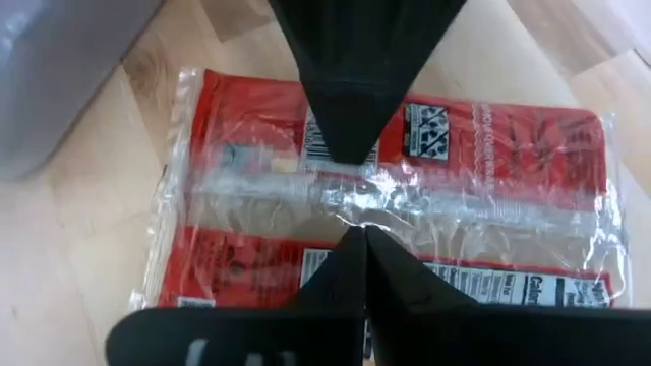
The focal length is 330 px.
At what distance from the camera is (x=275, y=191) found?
0.425 ft

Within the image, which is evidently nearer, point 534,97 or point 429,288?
point 429,288

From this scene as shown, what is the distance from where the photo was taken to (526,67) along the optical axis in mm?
153

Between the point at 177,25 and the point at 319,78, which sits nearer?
the point at 319,78

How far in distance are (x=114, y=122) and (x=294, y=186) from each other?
0.090 meters

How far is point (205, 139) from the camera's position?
0.135 meters

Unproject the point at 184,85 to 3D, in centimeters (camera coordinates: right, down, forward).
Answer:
(-6.3, -4.3, 14.5)

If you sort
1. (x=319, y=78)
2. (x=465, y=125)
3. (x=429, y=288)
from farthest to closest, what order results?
1. (x=465, y=125)
2. (x=319, y=78)
3. (x=429, y=288)

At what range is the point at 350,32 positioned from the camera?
8.9cm

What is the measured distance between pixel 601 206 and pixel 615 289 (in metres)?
0.032

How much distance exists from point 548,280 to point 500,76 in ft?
0.299

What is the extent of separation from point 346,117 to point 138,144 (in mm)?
97

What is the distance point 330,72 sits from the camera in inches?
3.77

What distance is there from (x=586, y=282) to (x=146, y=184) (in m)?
0.180

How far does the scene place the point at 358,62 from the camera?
93mm

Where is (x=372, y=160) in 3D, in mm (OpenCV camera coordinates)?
(18, -10, 132)

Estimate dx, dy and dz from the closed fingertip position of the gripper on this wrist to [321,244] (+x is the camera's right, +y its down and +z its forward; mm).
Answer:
(-13, 5, 17)

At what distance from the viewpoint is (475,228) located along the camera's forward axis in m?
0.129

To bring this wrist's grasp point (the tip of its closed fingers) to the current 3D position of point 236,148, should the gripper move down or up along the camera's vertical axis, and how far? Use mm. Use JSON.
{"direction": "up", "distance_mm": 33}

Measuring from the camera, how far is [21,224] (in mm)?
136

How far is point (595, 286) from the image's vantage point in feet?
0.406

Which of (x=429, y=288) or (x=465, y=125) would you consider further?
(x=465, y=125)

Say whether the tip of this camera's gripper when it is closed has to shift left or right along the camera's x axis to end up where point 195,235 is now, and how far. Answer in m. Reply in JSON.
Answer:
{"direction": "left", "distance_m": 0.061}

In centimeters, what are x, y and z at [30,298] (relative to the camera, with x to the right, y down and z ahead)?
(-11.6, 4.5, 12.7)

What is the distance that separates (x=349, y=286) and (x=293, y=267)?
62 millimetres

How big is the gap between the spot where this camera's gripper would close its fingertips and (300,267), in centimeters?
2.9

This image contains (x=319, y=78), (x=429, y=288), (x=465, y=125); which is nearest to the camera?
(x=429, y=288)
